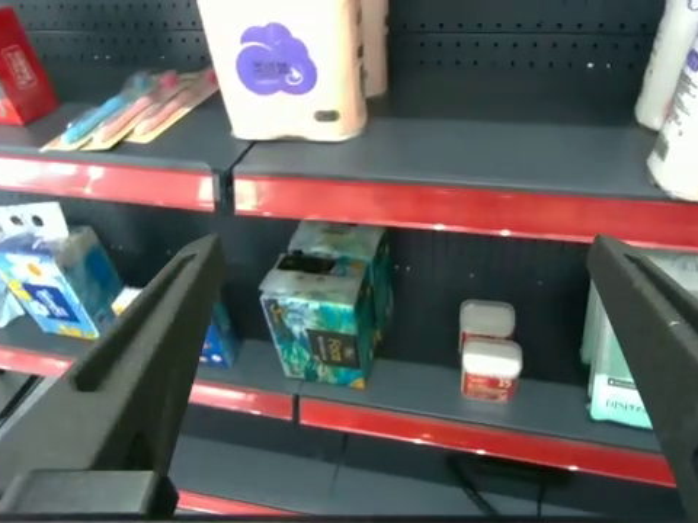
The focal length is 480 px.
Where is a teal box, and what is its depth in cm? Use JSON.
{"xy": [58, 273], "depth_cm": 71.3}
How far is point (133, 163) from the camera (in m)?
0.499
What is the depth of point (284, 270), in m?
0.658
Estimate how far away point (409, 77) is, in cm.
63.9
